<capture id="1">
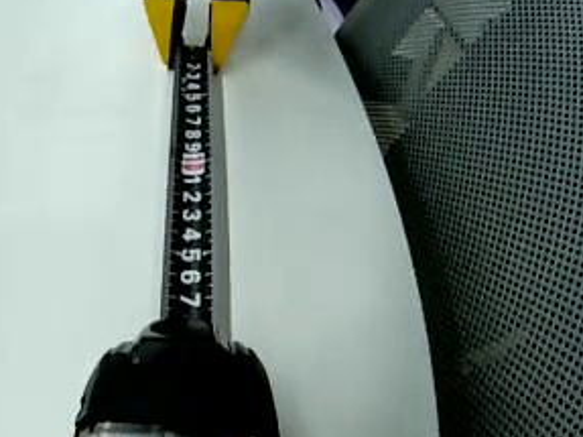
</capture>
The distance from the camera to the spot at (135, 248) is 18 centimeters.
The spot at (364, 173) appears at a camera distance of 23 centimeters.
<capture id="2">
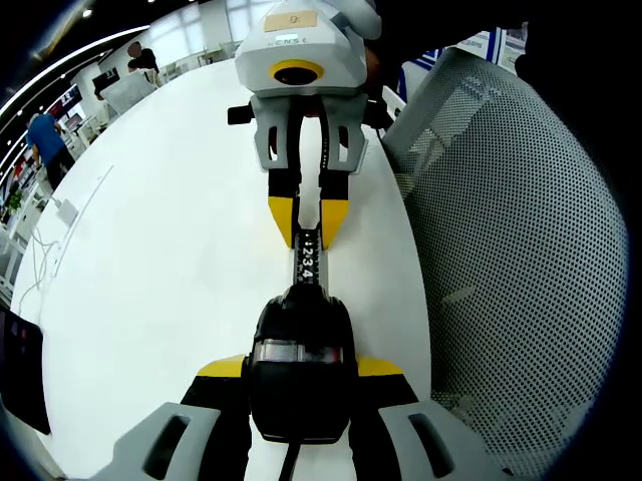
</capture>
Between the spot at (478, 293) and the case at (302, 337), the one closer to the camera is the case at (302, 337).
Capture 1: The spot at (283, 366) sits 16 centimeters from the camera.
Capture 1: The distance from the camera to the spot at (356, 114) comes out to 26 centimeters.
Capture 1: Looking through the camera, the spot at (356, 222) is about 21 centimeters away.
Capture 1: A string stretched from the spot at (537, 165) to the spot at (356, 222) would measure 10 centimeters.
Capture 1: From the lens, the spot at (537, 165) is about 19 centimeters away.
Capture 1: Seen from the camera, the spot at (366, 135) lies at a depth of 25 centimeters.
